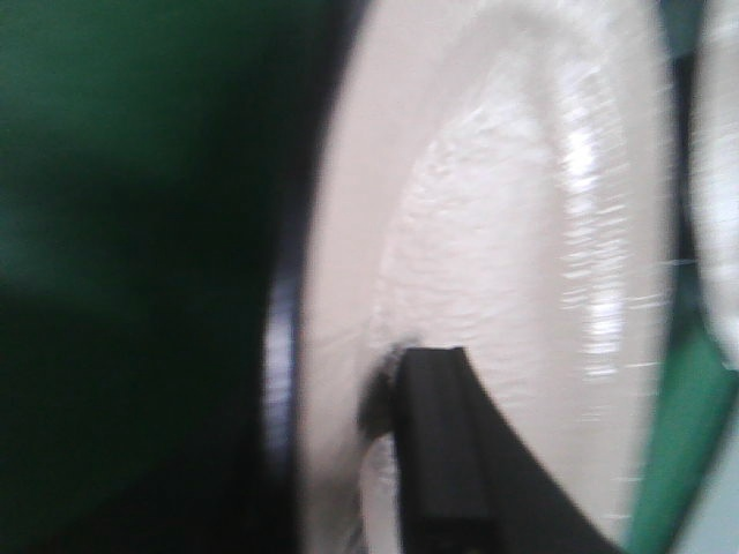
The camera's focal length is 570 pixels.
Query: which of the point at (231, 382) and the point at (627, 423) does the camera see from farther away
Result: point at (627, 423)
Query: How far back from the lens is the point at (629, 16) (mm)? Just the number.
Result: 181
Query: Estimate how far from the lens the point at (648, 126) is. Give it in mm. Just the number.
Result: 208
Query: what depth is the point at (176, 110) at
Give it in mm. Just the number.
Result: 119
